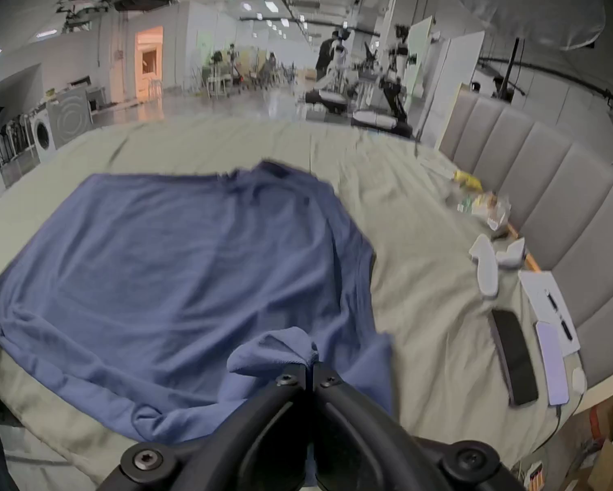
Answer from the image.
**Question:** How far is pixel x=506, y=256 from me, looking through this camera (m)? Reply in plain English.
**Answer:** It's about 0.371m away.

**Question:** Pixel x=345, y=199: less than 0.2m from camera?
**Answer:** No

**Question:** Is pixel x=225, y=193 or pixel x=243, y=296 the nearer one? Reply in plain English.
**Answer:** pixel x=243, y=296

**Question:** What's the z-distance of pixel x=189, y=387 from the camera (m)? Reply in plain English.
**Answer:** Close to 0.166m.

